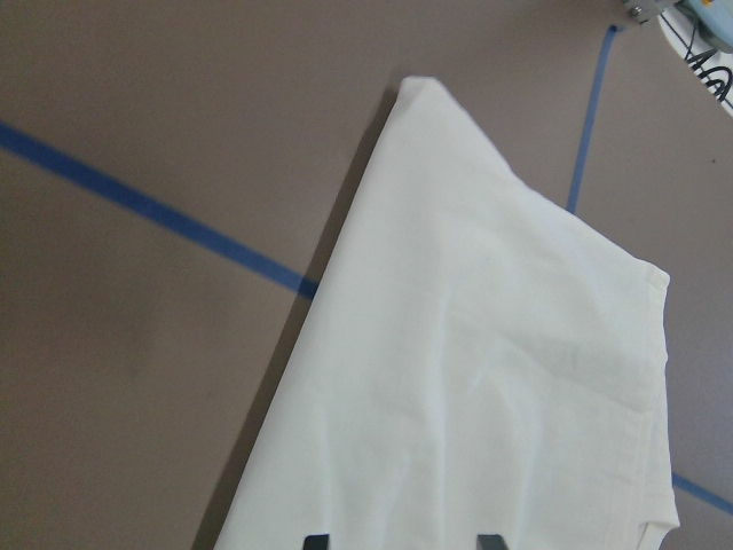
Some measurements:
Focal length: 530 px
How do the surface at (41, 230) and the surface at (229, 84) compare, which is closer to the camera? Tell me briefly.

The surface at (41, 230) is closer.

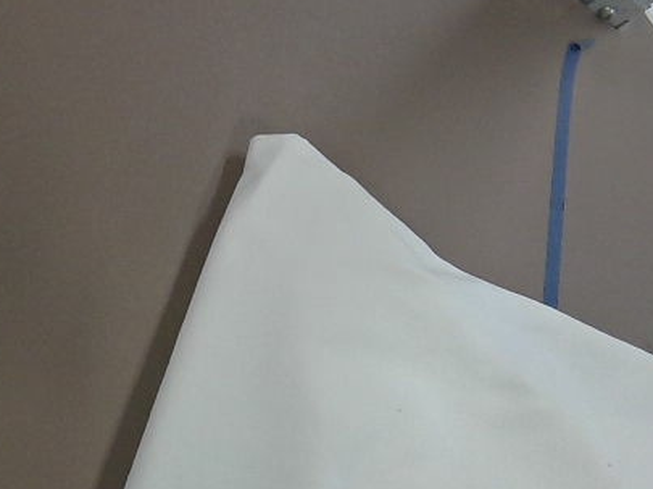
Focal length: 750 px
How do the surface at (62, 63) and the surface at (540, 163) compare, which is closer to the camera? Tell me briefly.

The surface at (62, 63) is closer.

